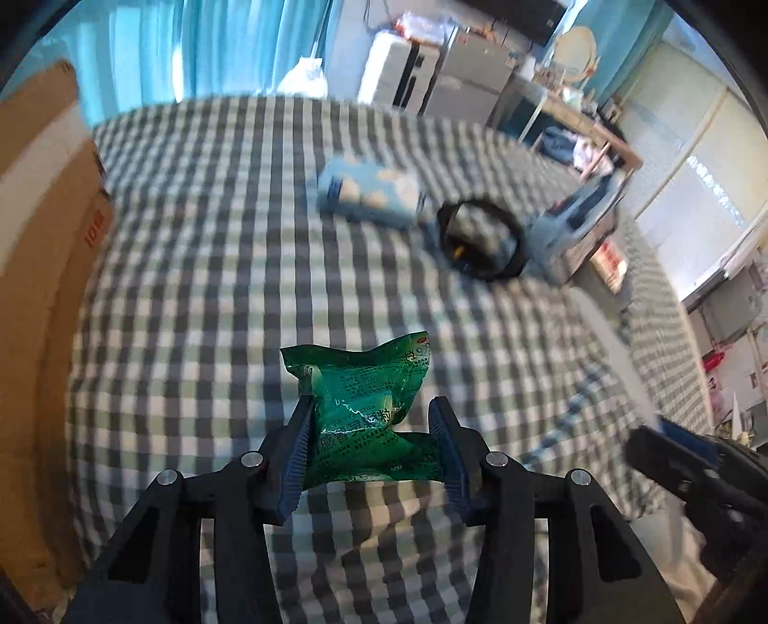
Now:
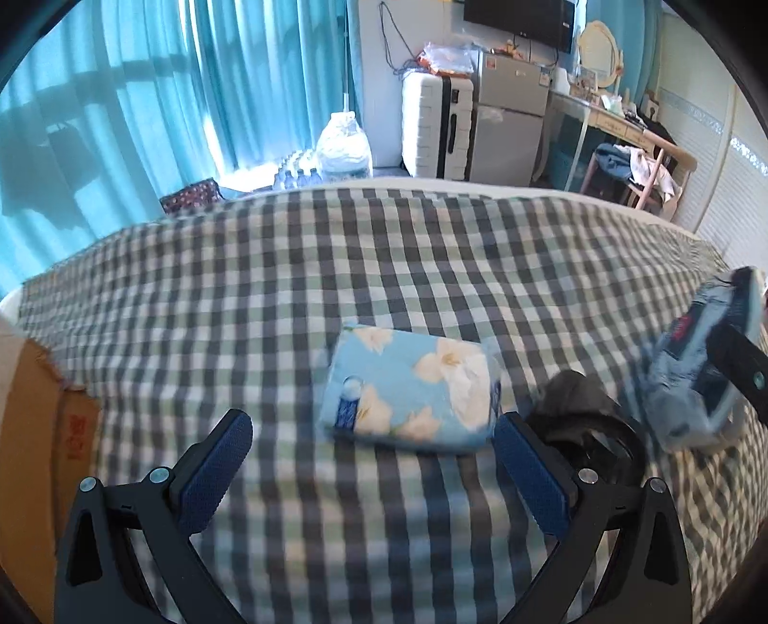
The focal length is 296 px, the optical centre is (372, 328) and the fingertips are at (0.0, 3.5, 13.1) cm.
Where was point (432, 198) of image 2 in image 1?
[389, 112]
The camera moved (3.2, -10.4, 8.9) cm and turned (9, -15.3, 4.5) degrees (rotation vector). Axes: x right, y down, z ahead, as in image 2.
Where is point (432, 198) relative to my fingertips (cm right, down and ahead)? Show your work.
Same point in image 1: (389, 112)
Lens distortion: too large to triangulate
Estimated depth: about 19.2 cm
Right of the camera: about 4.2 cm
Down from the camera: about -9.2 cm
Offset = (right, down, depth) - fingertips = (4.2, -9.2, 19.2) - (0.0, 3.5, 13.1) = (4.2, -12.7, 6.1) cm
Between the fingers? no
